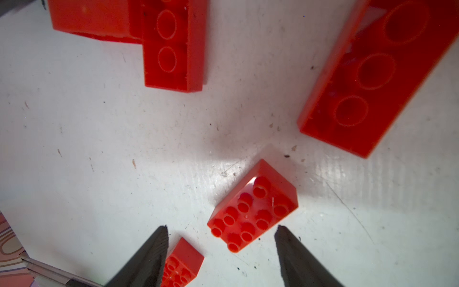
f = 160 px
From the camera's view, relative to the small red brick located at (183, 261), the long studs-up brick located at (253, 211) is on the right.
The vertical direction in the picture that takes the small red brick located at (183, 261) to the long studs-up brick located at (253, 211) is up.
